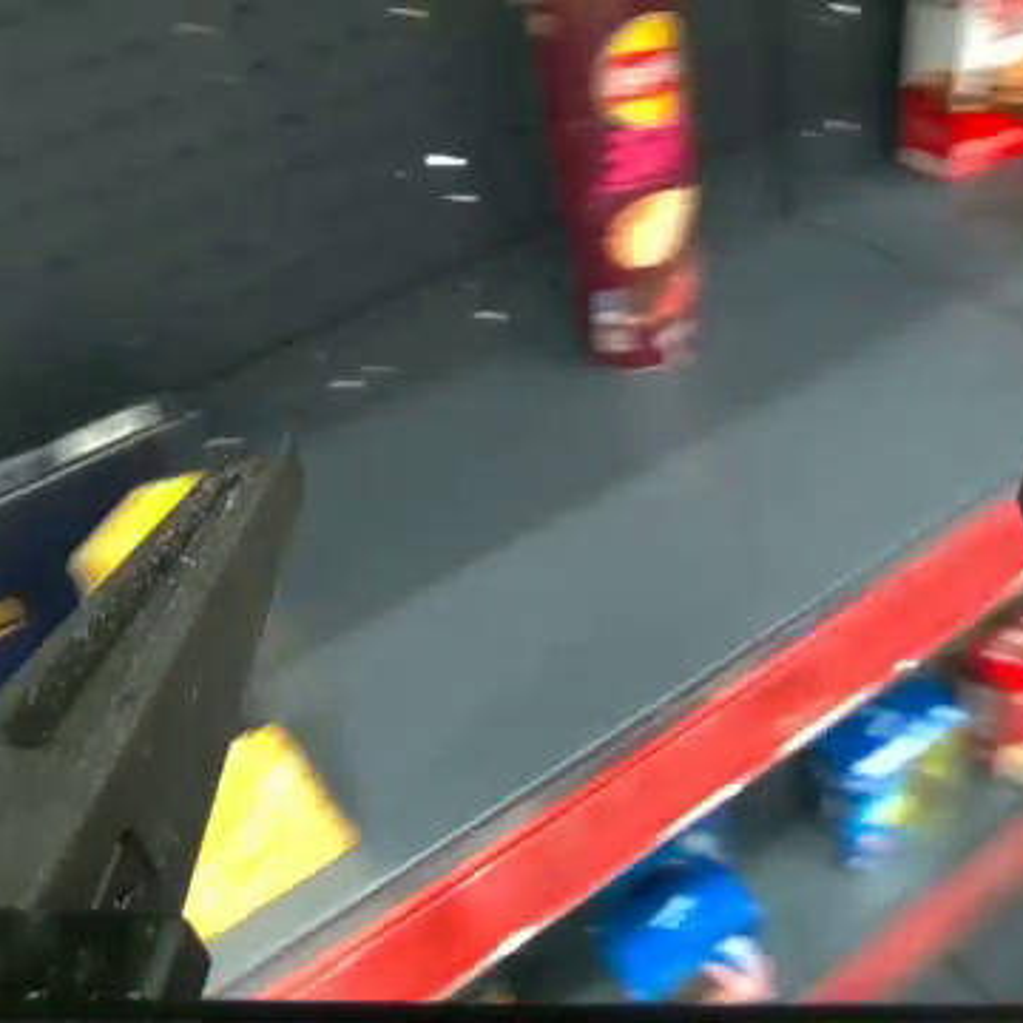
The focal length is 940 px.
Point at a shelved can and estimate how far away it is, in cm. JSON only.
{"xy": [632, 186], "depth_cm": 45.7}
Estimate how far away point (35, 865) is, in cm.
6.7
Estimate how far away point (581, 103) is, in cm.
43.8
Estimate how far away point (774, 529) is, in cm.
41.8
